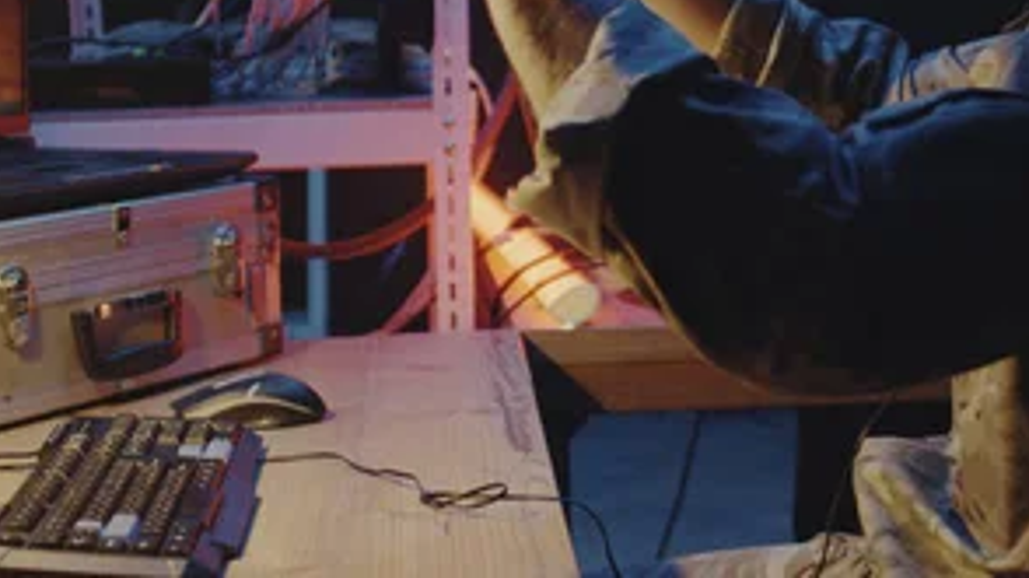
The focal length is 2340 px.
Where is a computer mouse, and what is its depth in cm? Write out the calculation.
Position in the image: (253, 401)
Edge pixels: (173, 401), (323, 404)
Size in pixels = sqrt((323 - 173)^2 + (404 - 401)^2) = 150 px
True size ≈ 12.0 cm
Depth = focal length * true size / size in pixels = 2340 * 12.0 / 150 = 187.2 cm
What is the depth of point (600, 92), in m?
1.28
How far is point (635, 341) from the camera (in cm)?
224.4
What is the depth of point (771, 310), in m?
1.26
